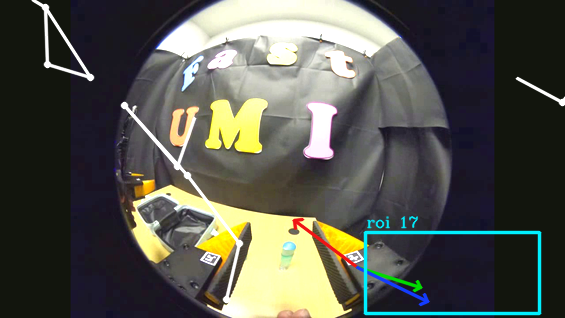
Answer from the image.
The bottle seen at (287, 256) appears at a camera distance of 375 millimeters.
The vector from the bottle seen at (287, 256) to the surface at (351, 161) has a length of 646 millimeters.
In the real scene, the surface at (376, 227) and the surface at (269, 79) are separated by 1256 millimeters, point to point.
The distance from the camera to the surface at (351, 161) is 750 millimeters.
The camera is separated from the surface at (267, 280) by 334 millimeters.
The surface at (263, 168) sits 782 millimeters from the camera.
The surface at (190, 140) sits 820 millimeters from the camera.
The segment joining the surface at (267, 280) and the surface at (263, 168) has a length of 614 millimeters.
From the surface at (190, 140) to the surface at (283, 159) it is 643 millimeters.
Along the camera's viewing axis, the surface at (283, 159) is 761 millimeters out.
